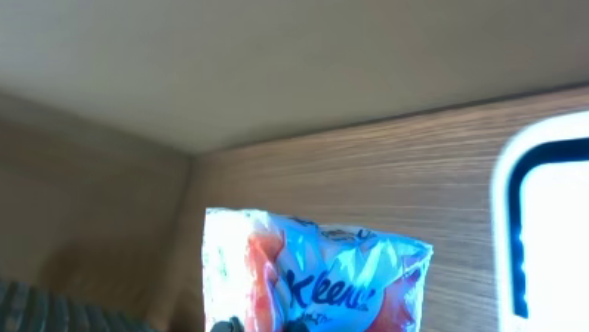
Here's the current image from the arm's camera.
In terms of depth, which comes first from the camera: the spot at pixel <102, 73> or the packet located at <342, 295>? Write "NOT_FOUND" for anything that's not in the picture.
packet located at <342, 295>

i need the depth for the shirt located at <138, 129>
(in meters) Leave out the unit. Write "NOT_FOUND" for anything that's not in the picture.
NOT_FOUND

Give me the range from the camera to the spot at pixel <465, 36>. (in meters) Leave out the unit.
0.234

